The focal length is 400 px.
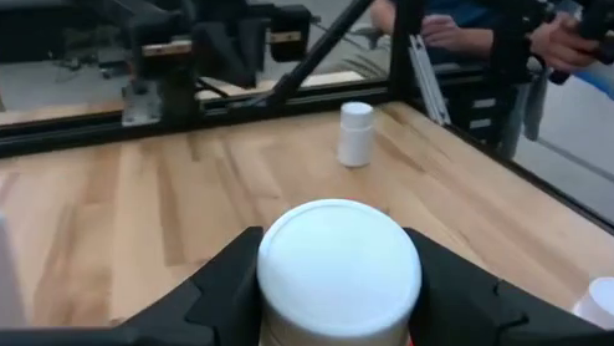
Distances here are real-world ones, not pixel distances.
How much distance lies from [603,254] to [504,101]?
46.6 cm

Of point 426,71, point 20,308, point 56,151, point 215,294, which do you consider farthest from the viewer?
point 426,71

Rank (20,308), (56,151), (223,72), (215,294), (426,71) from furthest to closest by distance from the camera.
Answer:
1. (426,71)
2. (56,151)
3. (223,72)
4. (20,308)
5. (215,294)

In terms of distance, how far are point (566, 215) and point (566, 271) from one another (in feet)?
0.30

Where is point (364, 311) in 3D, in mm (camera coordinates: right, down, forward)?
(11, 27, 77)

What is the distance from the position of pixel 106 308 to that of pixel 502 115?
749mm

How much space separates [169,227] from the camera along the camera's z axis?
0.40m

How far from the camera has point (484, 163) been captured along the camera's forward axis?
0.51 m

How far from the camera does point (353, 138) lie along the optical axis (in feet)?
1.58

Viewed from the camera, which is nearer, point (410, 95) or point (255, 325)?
point (255, 325)

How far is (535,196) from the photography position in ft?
1.47

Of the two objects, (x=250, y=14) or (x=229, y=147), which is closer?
(x=250, y=14)

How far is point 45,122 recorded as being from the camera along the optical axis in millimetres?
561

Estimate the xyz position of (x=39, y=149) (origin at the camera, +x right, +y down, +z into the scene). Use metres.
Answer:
(-0.358, -0.031, 0.523)

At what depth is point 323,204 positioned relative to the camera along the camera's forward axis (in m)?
0.10

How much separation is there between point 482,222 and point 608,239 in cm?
11.2

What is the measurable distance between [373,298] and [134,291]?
29.7 centimetres

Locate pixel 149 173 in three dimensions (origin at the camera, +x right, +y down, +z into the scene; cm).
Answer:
(-19.1, 0.1, 48.3)

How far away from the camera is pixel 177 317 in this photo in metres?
0.06

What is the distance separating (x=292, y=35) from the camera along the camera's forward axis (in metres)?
0.45

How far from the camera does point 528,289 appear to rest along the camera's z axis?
331 mm

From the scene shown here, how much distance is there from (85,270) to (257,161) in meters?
0.23

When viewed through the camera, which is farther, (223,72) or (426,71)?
(426,71)
